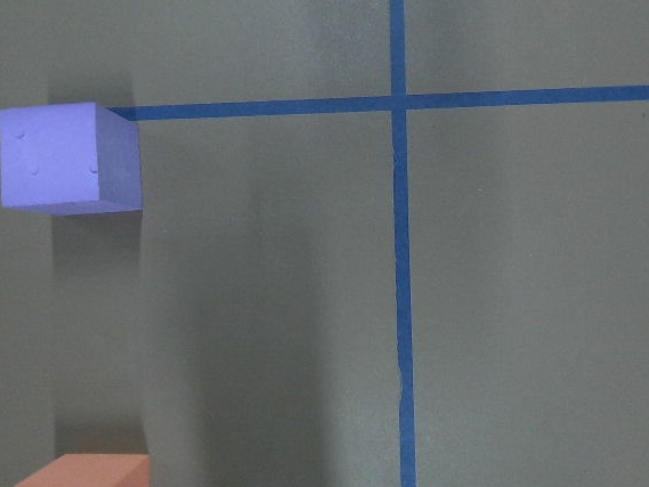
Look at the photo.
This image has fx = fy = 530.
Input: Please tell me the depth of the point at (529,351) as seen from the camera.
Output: 35.5 centimeters
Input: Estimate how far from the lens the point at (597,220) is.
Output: 35.4 centimeters
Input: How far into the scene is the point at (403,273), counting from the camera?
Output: 36.3 centimeters
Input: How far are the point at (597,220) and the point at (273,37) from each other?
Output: 25.9 centimeters
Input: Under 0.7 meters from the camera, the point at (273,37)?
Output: yes
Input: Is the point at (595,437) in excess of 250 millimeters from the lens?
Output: yes
